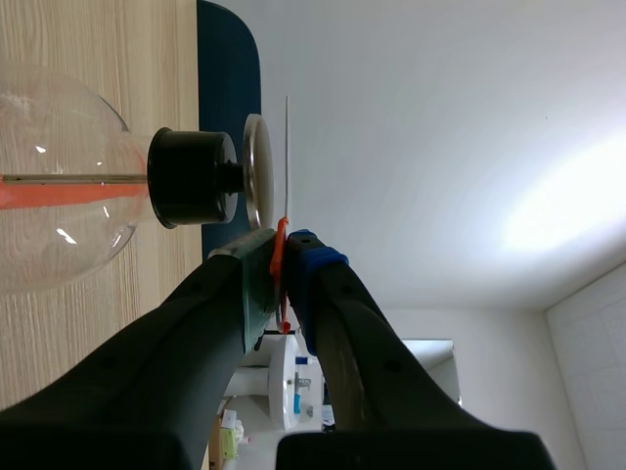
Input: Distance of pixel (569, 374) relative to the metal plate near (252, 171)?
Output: 284.4 centimeters
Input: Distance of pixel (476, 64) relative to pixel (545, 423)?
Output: 225.7 centimeters
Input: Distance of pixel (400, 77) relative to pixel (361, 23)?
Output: 19.9 centimeters
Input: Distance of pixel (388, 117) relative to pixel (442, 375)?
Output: 193.3 centimeters
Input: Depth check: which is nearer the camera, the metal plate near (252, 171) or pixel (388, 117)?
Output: the metal plate near (252, 171)
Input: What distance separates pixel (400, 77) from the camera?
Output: 106.9 centimeters
